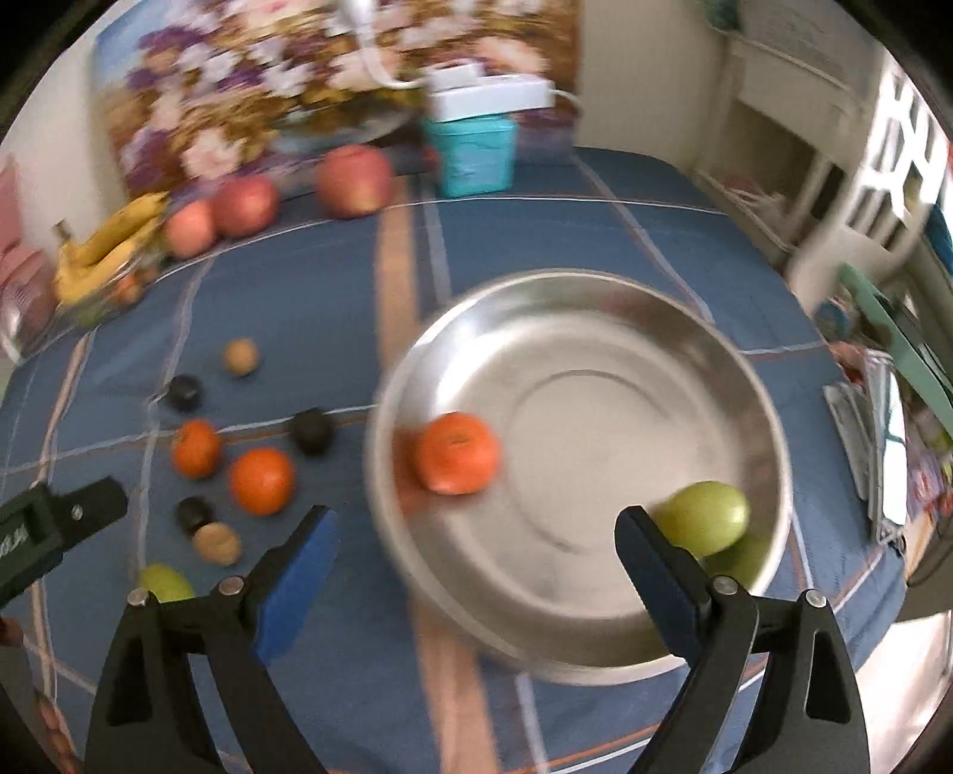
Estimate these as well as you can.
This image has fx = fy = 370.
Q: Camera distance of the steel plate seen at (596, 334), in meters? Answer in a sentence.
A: Looking through the camera, the steel plate seen at (596, 334) is about 0.255 meters away.
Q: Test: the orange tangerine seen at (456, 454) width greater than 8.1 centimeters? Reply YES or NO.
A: NO.
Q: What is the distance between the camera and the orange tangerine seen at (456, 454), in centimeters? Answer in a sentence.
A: The range from the camera to the orange tangerine seen at (456, 454) is 18.5 centimeters.
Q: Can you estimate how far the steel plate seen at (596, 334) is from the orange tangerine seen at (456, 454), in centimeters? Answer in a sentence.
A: The orange tangerine seen at (456, 454) and the steel plate seen at (596, 334) sit about 14.4 centimeters from each other.
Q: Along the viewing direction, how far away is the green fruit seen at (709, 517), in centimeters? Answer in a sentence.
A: The green fruit seen at (709, 517) is at a depth of 15.3 centimeters.
